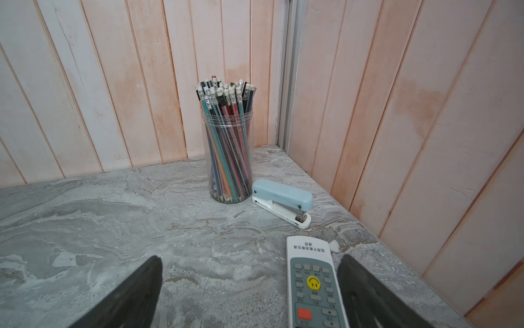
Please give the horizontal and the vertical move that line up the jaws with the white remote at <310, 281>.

right 69 millimetres and down 114 millimetres

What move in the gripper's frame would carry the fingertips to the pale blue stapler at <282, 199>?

right 52 millimetres, down 90 millimetres and forward 166 millimetres

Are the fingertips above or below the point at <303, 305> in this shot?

above

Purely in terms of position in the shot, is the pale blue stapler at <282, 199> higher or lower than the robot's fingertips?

higher

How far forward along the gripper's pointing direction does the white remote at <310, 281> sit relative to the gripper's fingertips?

62 millimetres

